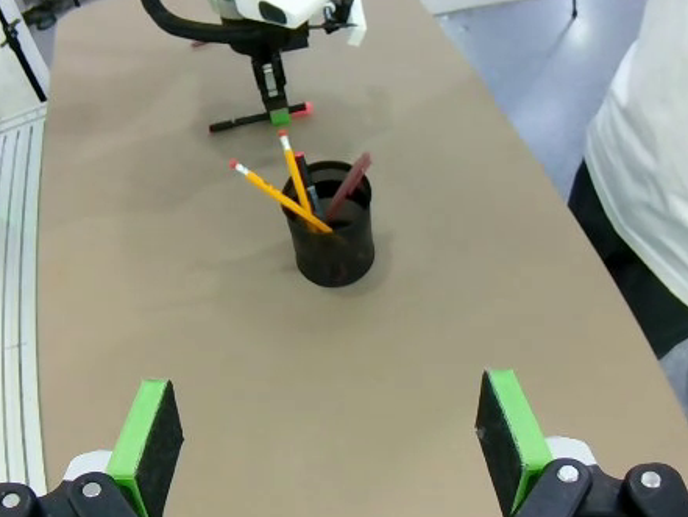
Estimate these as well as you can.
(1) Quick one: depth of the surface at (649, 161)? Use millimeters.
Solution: 607 mm
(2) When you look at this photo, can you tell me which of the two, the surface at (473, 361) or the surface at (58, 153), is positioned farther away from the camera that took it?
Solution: the surface at (58, 153)
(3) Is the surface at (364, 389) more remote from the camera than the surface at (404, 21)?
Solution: nope
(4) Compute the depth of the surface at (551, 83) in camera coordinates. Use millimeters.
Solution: 2033 mm
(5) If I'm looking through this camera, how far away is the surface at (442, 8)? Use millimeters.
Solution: 2322 mm
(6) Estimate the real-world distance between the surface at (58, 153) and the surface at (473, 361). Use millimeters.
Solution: 601 mm
